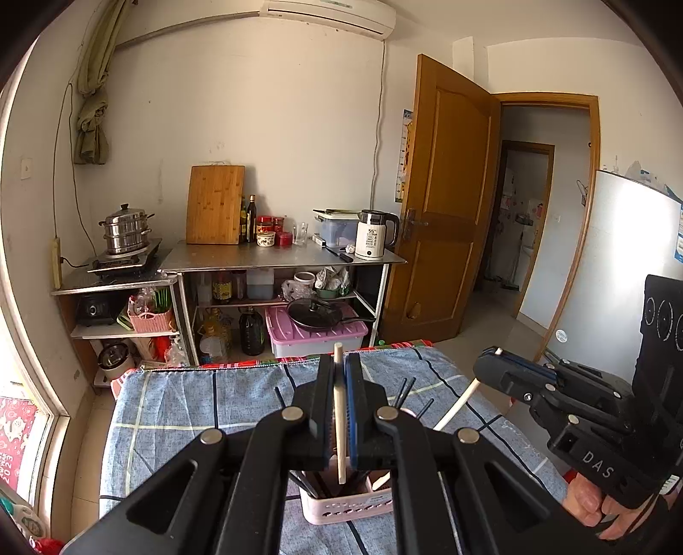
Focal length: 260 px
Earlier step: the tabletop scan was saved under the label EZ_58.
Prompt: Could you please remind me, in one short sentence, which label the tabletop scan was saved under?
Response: The tabletop scan was saved under the label EZ_58.

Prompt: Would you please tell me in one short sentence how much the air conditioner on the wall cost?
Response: I'm afraid the photo can't show how much the air conditioner cost.

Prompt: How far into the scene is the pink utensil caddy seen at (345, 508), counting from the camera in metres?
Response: 0.24

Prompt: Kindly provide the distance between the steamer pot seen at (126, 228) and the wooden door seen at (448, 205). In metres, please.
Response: 1.75

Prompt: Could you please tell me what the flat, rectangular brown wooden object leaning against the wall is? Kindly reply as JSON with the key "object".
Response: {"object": "cutting board"}

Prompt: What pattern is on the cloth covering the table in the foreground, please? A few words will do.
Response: Dark and pale crossing lines

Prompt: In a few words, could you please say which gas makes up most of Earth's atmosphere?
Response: Nitrogen gas

